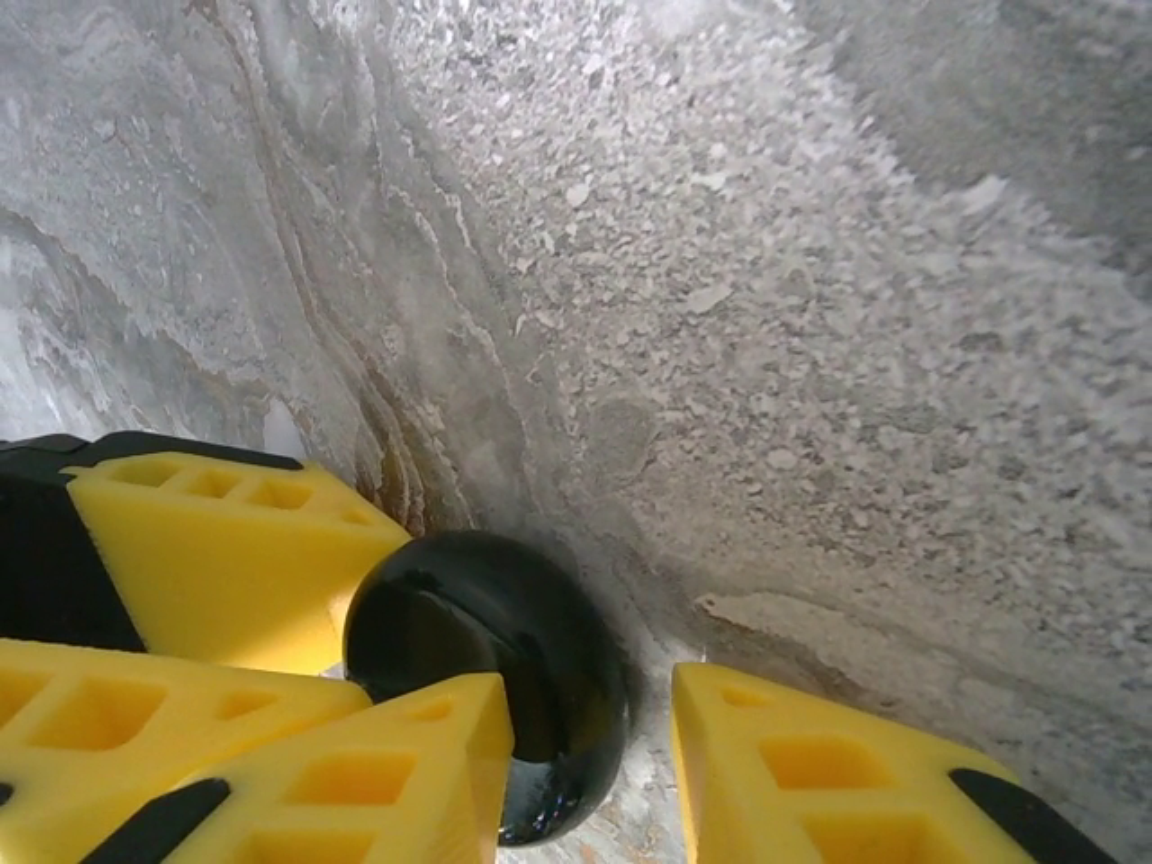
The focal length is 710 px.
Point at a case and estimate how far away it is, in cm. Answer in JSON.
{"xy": [476, 657], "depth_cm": 9.7}
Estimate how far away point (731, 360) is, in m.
0.082
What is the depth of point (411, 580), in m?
0.102
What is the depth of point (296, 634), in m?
0.126
